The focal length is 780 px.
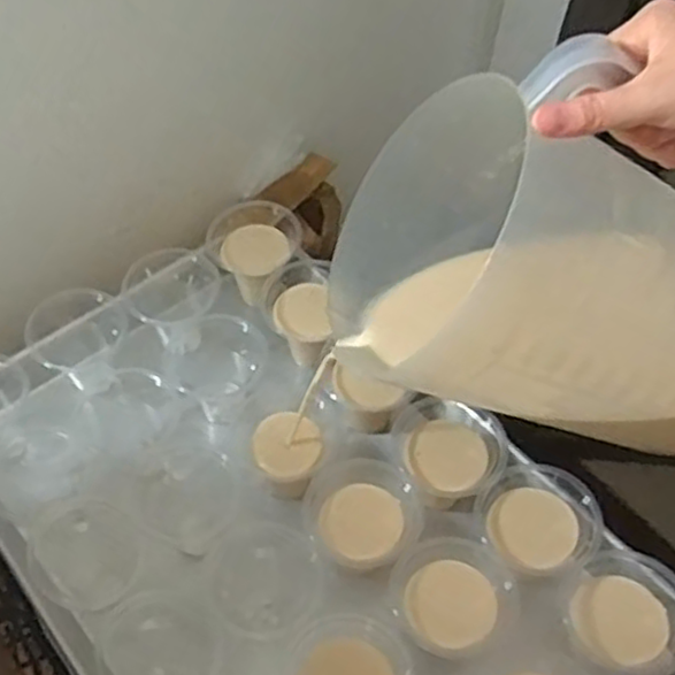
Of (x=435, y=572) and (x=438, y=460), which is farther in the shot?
(x=438, y=460)

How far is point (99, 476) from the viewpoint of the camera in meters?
0.691

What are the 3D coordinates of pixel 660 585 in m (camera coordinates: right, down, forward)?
(0.248, 0.193, 0.612)

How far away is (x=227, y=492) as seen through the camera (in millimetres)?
718

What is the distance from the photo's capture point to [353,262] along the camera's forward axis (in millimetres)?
590

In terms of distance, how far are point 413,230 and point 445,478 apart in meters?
0.203

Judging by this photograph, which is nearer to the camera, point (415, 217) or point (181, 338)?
point (415, 217)

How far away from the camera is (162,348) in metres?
0.807

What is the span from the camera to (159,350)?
0.807m

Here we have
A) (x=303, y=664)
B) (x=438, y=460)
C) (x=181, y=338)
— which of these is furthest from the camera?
(x=181, y=338)

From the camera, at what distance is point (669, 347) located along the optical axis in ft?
1.689

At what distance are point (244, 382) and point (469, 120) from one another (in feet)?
1.082

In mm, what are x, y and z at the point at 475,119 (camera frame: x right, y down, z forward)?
(90, -144, 564)

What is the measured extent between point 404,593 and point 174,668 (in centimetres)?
19.9

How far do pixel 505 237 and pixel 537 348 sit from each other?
0.067 m

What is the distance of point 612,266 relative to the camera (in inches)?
19.64

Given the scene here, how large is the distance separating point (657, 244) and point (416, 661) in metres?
0.324

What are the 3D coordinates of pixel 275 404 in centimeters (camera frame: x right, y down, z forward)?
(-6.3, 6.7, 77.3)

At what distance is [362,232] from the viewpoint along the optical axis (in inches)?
23.16

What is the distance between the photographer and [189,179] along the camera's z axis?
0.891 m

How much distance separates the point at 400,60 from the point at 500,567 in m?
0.658

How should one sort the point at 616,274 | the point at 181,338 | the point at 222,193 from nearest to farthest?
the point at 616,274 → the point at 181,338 → the point at 222,193
